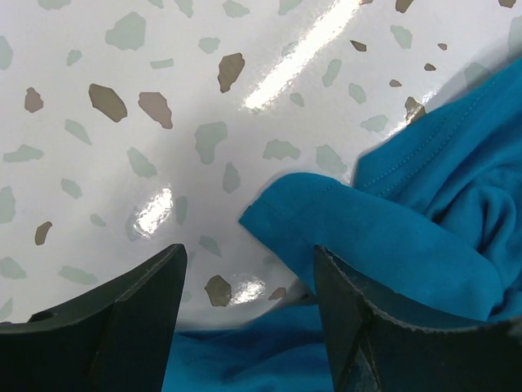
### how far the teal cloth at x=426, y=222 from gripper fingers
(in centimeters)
approximately 8.1cm

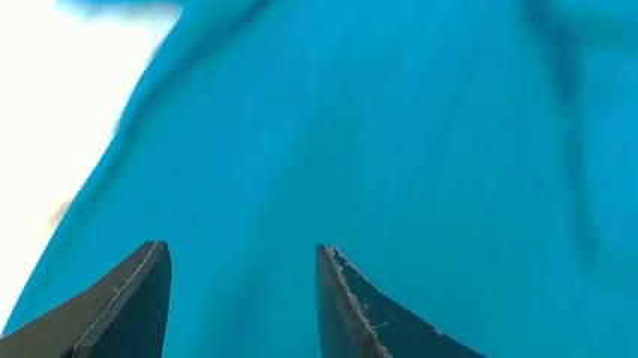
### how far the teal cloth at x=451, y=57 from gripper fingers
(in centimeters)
approximately 12.4cm

